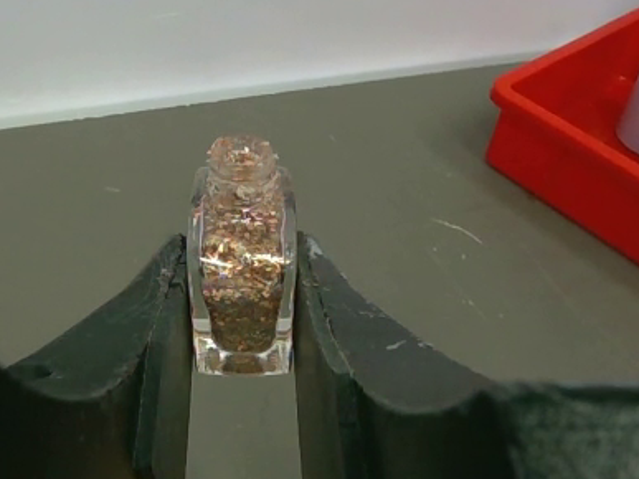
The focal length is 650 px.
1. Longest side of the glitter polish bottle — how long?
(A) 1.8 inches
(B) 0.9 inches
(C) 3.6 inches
A
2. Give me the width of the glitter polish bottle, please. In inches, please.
0.8 inches
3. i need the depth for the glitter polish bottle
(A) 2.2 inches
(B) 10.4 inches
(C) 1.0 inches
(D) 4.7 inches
D
